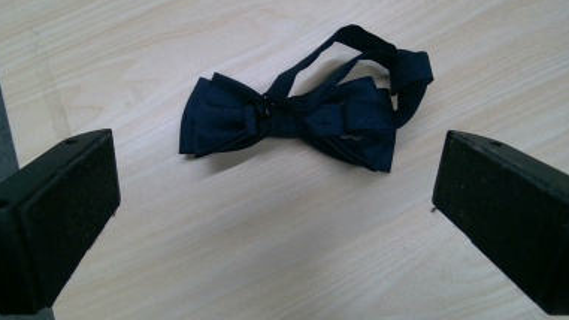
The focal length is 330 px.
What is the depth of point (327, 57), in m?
0.198
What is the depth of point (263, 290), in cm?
16.7
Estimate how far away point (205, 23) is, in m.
0.213
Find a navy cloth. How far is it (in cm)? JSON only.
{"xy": [342, 117], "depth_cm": 16.9}
